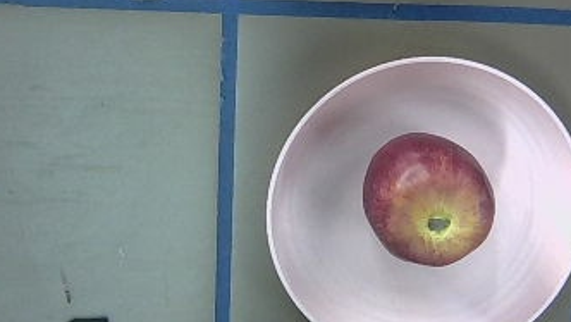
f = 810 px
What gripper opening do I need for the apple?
6.8 cm
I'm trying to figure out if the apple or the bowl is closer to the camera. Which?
The apple
